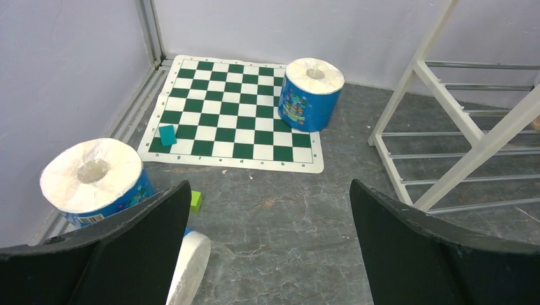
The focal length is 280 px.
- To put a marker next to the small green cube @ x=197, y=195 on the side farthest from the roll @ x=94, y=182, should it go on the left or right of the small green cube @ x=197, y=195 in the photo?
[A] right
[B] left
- A
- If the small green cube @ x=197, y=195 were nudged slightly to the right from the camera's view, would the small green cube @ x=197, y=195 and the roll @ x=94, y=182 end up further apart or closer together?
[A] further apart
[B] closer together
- A
